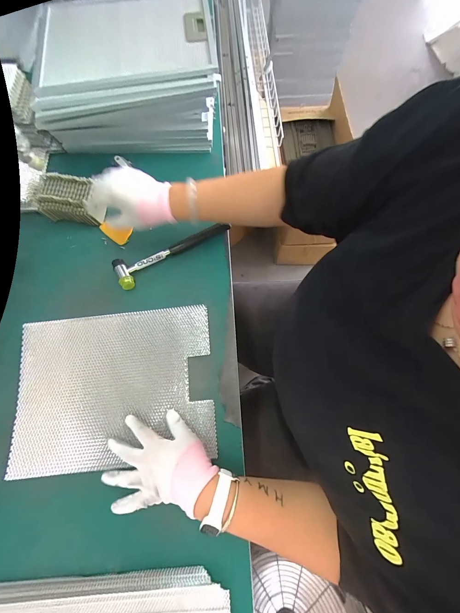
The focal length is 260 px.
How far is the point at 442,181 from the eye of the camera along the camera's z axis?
0.641ft

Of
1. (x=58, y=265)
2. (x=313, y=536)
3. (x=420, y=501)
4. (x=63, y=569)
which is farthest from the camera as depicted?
(x=58, y=265)

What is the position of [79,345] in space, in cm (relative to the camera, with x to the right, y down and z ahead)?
(-27.3, 7.0, 46.5)

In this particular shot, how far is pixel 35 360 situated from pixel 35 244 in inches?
9.18

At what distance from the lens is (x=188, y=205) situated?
444 millimetres

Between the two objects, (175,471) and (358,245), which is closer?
(358,245)

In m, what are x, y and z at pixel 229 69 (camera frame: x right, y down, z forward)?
(-0.001, -0.902, 0.970)

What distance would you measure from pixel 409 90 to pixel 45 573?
2.426 metres

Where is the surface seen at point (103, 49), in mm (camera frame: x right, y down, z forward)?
(-241, -490, 485)

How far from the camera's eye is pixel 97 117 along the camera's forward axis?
1.643ft

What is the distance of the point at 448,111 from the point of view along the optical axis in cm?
19.1

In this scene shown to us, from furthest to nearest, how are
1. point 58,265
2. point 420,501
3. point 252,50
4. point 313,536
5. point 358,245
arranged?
1. point 252,50
2. point 58,265
3. point 313,536
4. point 358,245
5. point 420,501

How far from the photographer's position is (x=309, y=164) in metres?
0.342

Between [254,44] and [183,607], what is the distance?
1.710 meters

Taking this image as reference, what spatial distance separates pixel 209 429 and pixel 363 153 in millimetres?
419

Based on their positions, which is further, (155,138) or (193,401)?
(155,138)

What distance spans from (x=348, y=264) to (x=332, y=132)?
1152 millimetres

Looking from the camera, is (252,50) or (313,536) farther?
(252,50)

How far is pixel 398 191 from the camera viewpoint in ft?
0.740

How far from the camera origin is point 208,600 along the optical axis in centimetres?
33.7

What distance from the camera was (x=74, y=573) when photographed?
0.369 metres

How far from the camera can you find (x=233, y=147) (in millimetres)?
866

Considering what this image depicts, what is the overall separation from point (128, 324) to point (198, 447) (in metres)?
0.240
